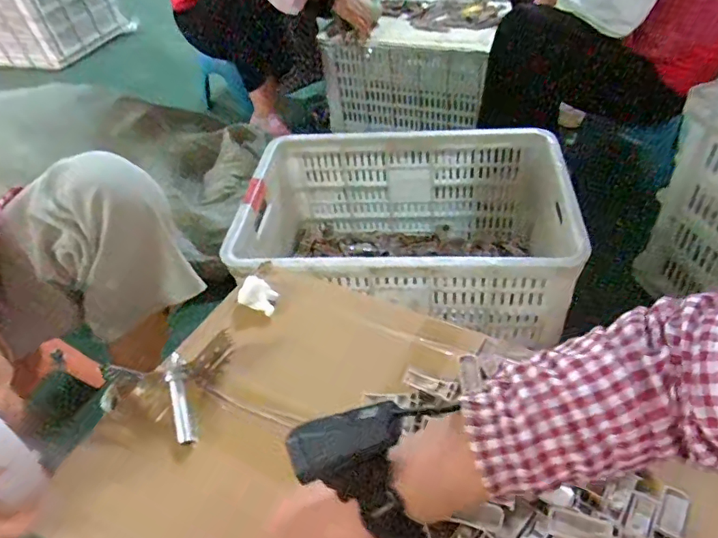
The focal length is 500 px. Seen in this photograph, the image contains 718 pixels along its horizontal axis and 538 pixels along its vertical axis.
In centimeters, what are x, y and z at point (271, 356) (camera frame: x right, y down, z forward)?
(-9.5, 9.7, 56.1)

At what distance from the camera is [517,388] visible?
30.9 centimetres

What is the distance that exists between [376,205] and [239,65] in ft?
2.177

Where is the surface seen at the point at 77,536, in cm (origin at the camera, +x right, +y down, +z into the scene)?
(-23.4, 22.3, 43.8)

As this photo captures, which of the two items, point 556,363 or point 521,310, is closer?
point 556,363

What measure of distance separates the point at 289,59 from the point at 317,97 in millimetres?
118

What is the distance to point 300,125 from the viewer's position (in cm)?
145.2

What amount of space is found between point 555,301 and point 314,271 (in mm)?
344

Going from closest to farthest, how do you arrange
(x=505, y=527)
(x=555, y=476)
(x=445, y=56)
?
(x=555, y=476)
(x=505, y=527)
(x=445, y=56)

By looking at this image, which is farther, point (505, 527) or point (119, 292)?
point (119, 292)

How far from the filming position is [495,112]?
48.56 inches

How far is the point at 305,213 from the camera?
1032 mm

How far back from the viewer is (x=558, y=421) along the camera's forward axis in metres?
0.290

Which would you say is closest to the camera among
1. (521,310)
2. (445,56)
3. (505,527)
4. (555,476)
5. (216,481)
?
(555,476)

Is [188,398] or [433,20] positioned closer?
[188,398]

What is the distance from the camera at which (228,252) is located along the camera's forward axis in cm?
73.5

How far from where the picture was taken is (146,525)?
449 mm

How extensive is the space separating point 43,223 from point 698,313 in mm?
631

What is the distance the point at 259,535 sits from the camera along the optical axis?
44.1cm

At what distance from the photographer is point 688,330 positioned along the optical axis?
0.276 meters

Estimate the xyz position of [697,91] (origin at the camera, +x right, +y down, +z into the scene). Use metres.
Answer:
(0.513, -0.269, 0.729)

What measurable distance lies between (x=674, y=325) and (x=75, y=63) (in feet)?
7.383

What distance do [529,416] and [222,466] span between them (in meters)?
0.320
